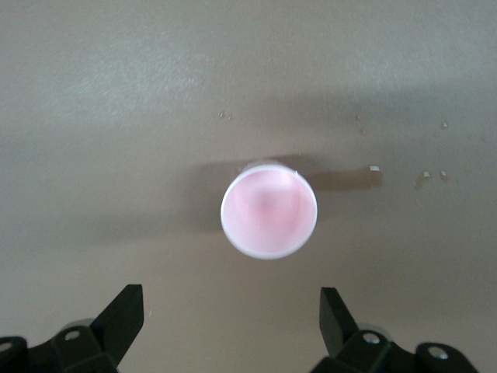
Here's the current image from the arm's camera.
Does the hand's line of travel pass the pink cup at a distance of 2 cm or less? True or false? false
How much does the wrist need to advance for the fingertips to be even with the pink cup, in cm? 16.1 cm
